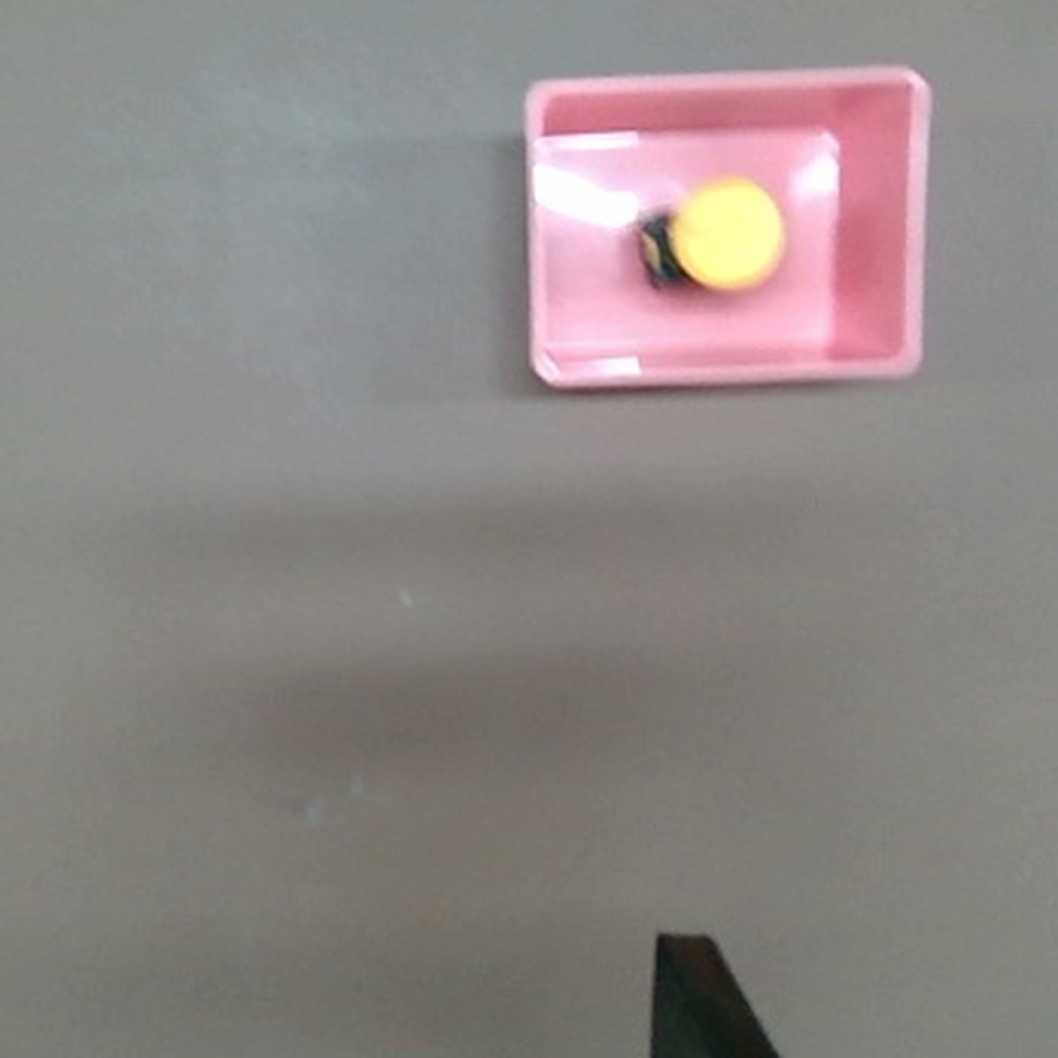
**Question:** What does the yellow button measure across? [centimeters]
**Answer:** 4.1cm

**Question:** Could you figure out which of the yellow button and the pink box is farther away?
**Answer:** The pink box

